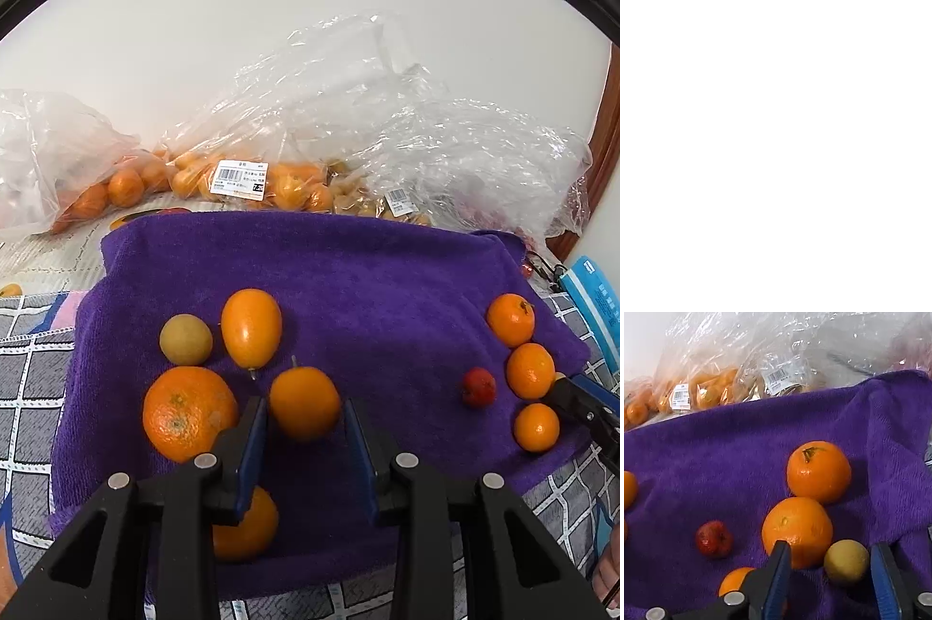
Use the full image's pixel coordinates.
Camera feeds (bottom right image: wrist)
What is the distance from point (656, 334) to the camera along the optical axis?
1.334 feet

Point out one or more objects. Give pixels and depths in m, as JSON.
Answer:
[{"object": "big orange", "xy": [797, 531], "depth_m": 0.133}, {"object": "yellowish fruit", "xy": [846, 561], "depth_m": 0.120}]

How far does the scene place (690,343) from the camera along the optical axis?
34.5 centimetres

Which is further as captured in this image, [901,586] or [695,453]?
[695,453]

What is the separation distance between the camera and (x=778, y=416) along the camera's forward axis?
0.827 ft

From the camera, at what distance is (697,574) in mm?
163

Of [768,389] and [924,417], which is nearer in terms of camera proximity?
[924,417]

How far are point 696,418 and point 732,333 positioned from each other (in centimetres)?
14.0

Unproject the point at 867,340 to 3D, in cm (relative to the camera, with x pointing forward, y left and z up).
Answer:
(22.9, -8.1, 12.4)

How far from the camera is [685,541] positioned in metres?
0.188

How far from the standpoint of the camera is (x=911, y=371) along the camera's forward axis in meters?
0.209

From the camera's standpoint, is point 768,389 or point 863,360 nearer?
point 863,360

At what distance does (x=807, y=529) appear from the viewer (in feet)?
0.436

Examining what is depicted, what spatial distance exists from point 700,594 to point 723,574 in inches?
0.79

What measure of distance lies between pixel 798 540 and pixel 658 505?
0.514 feet

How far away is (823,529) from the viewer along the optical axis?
134mm

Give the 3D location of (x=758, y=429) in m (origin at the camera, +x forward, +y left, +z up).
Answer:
(0.260, 0.019, 0.036)

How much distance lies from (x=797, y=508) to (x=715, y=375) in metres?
0.272
